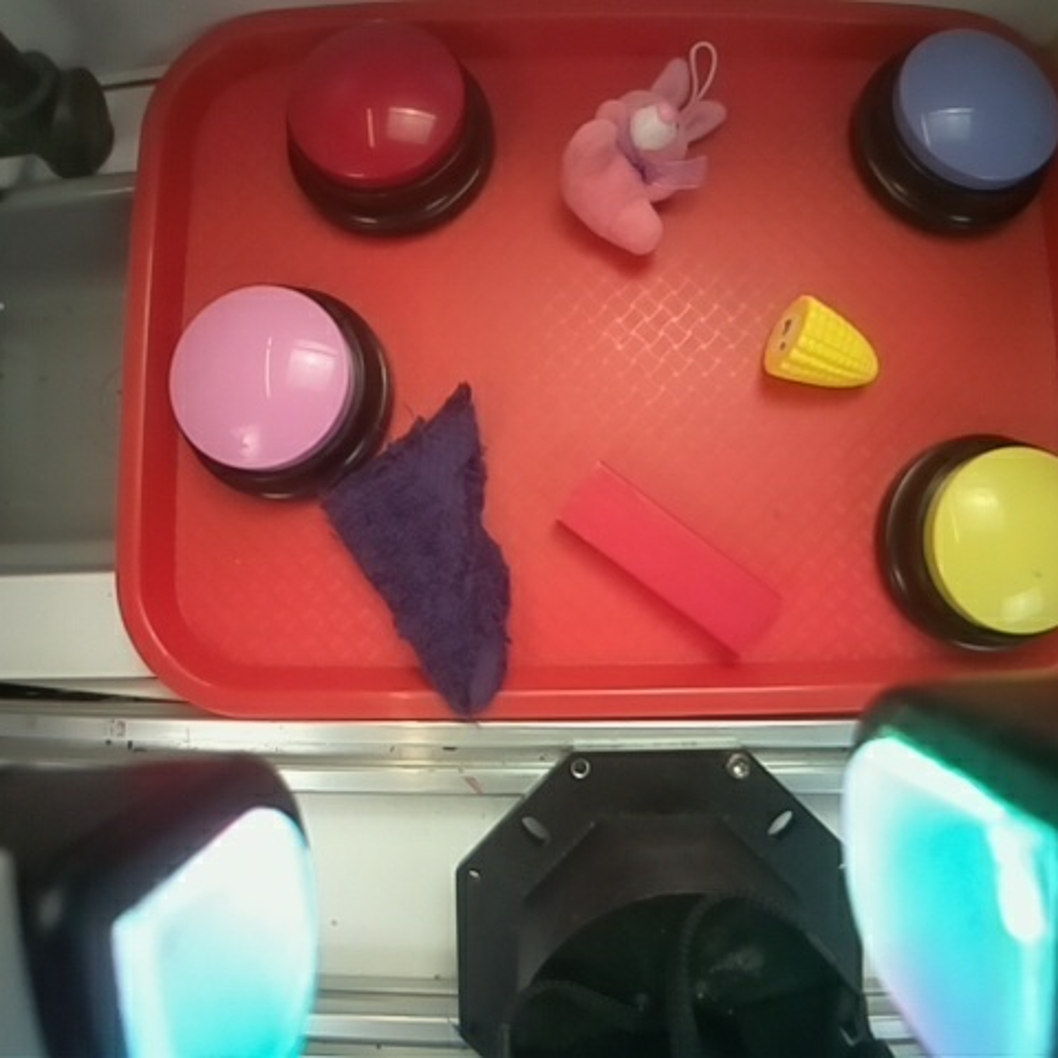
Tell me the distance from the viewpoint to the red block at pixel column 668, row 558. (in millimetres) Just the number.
287
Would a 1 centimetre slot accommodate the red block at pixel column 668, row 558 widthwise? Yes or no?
No.
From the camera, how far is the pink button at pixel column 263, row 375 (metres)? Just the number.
0.266
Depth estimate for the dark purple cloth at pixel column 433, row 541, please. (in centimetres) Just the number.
28.6
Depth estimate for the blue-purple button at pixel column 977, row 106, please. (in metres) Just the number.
0.275
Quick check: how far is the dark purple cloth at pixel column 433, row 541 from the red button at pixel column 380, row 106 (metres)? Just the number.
0.169
